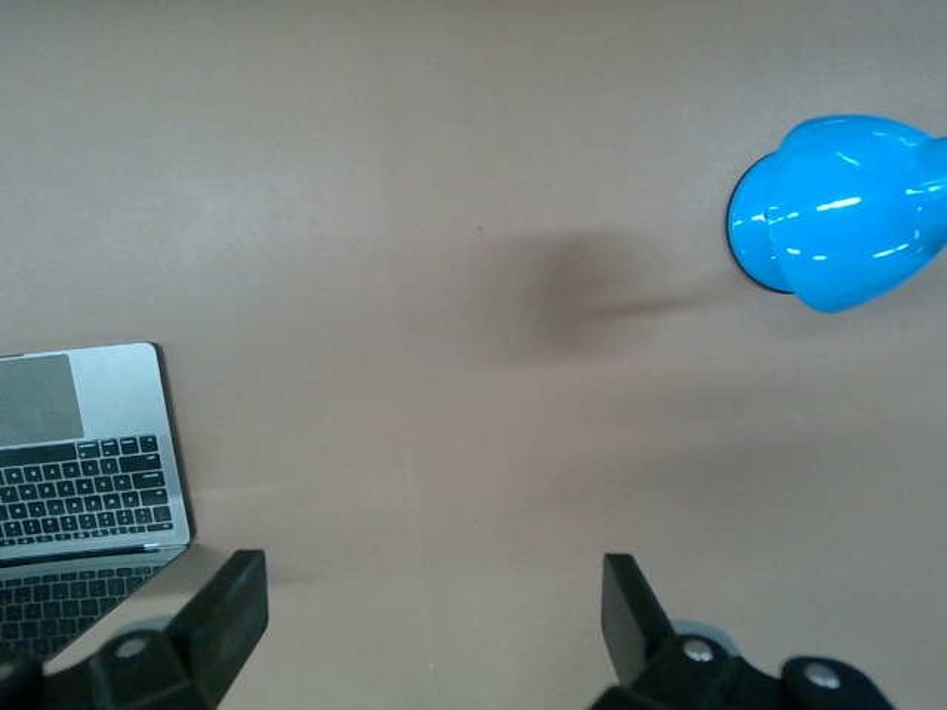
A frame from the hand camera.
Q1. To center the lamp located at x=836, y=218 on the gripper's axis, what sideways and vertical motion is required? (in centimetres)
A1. Right by 21.4 centimeters / up by 11.9 centimeters

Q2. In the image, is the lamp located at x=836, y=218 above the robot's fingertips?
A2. Yes

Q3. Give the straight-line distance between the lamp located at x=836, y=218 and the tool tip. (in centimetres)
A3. About 29.6 centimeters

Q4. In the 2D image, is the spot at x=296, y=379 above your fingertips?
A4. Yes

